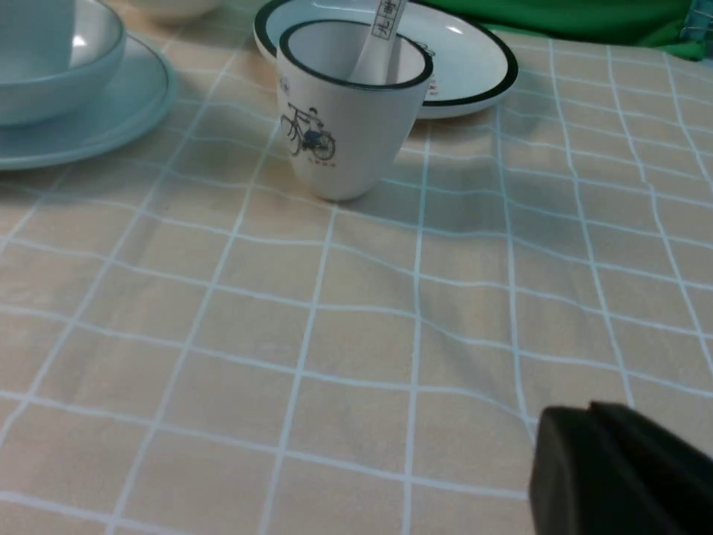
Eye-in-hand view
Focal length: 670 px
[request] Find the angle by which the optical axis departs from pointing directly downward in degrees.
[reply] 49
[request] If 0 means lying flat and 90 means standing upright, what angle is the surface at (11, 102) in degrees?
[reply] 75
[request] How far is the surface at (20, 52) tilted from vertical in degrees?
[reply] 5
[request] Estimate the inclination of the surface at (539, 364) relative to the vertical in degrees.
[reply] 90
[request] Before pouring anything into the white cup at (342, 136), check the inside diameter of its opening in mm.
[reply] 71
